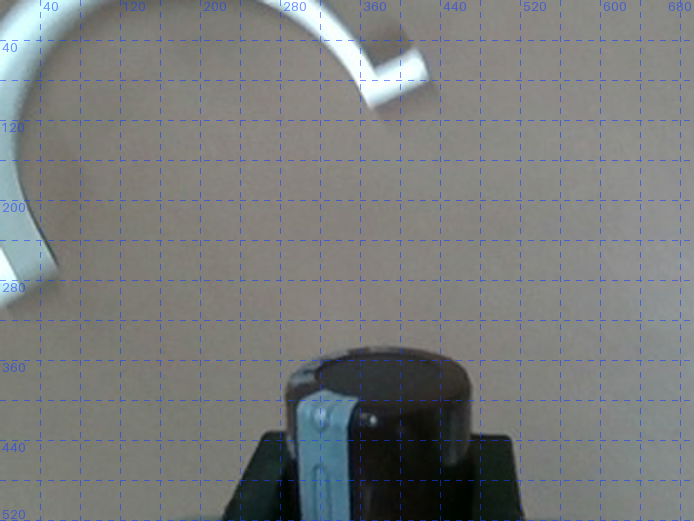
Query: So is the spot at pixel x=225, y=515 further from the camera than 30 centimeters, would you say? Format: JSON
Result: {"answer": false}
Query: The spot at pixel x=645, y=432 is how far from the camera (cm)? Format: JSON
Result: {"answer_cm": 37.1}
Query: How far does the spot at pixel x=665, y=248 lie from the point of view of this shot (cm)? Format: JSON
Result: {"answer_cm": 34.6}
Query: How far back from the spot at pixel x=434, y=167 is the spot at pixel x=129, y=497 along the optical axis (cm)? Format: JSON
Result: {"answer_cm": 5.9}
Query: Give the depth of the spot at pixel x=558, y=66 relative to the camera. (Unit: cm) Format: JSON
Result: {"answer_cm": 32.9}
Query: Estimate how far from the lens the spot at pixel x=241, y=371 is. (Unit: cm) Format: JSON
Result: {"answer_cm": 38.1}
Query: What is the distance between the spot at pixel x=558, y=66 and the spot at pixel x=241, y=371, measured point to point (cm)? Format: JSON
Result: {"answer_cm": 18.3}
